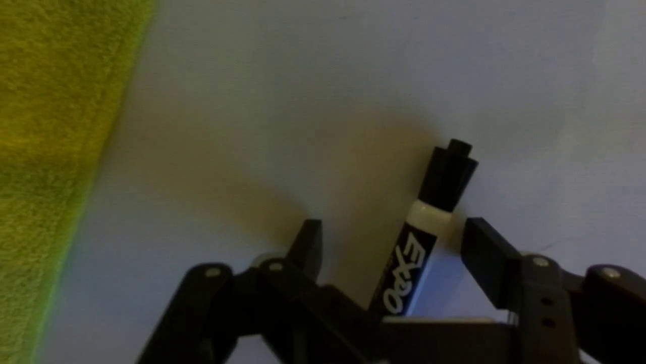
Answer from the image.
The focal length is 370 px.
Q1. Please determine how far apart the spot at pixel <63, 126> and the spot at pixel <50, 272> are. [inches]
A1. 2.4 inches

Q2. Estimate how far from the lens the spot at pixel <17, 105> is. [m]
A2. Roughly 0.140 metres.

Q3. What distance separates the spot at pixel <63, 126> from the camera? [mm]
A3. Roughly 143 millimetres.

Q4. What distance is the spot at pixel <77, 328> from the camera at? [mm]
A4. About 161 millimetres from the camera.

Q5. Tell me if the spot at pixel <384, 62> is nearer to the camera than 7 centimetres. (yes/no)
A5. no

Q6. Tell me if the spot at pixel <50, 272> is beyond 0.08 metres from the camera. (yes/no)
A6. yes

